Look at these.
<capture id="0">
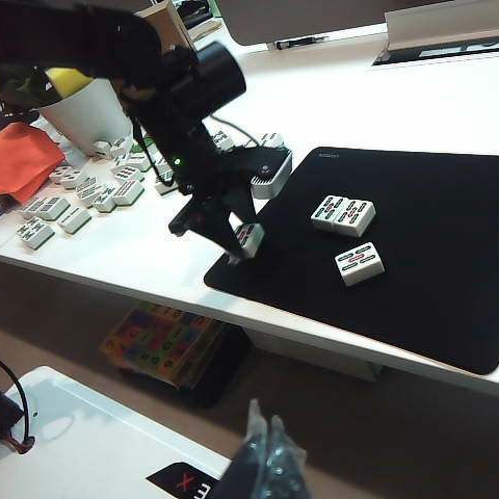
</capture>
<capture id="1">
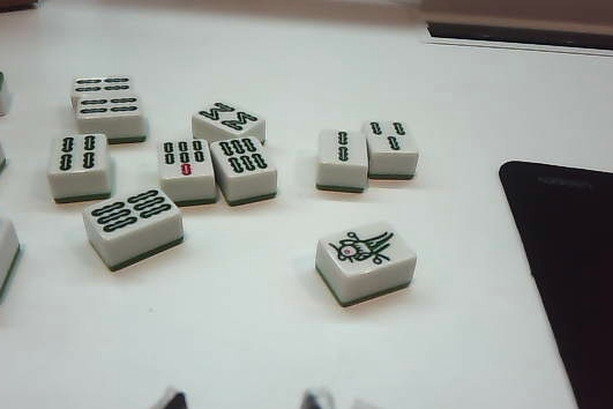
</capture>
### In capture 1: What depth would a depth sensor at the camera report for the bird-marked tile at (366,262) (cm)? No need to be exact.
About 26 cm.

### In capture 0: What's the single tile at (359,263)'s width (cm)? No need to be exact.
About 4 cm.

